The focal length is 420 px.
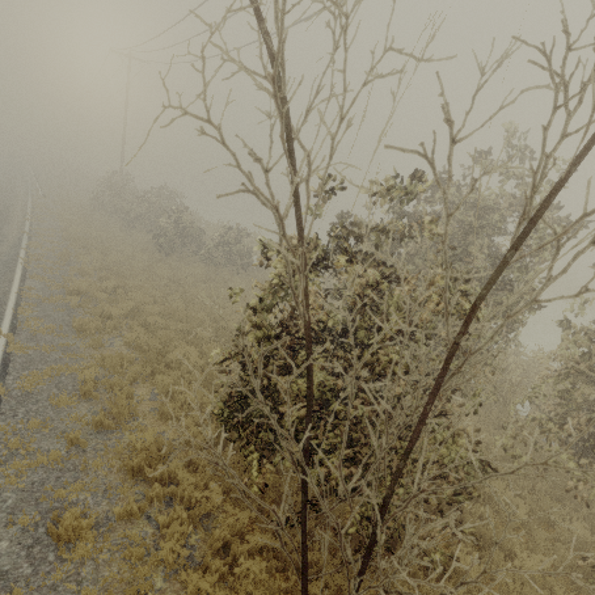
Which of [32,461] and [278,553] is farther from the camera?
[32,461]

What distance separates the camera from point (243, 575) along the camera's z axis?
573cm

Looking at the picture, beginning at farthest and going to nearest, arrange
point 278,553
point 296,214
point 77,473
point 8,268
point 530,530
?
point 8,268
point 530,530
point 77,473
point 278,553
point 296,214

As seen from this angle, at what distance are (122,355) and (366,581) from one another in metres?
8.09

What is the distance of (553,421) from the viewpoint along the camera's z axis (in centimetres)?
878

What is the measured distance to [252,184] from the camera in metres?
3.96

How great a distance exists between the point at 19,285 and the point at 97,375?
754cm

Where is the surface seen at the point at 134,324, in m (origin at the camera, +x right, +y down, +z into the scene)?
(-5.45, 0.98, 14.11)

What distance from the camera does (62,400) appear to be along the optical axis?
944 cm

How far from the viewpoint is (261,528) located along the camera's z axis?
280 inches

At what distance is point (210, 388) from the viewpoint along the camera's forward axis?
11.2m

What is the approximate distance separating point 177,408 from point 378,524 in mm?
6976

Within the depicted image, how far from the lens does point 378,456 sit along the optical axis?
161 inches

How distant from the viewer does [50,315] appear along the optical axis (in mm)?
14124

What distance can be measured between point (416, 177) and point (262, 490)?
5084 millimetres

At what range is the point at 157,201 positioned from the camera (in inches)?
1218

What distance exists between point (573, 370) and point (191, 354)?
31.0 feet

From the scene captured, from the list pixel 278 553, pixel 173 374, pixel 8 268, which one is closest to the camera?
pixel 278 553

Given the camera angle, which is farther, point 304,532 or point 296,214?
point 304,532
